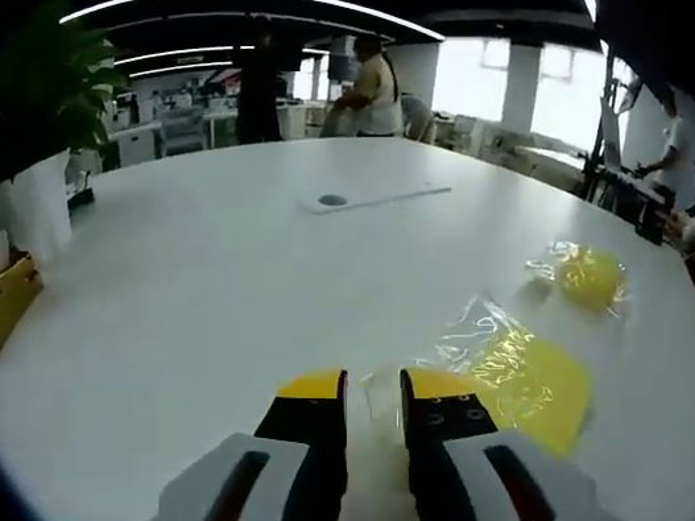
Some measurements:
Between point [520, 63] and point [383, 338], the one more in the foreground is point [383, 338].
Seen from the camera, point [516, 459] lies at a depth of 4 cm.
A string stretched from point [306, 214] to point [194, 340] would measure 23 cm.
The distance between the lens and point [194, 57] is 407 cm.
Point [194, 340] is at a depth of 17 cm.
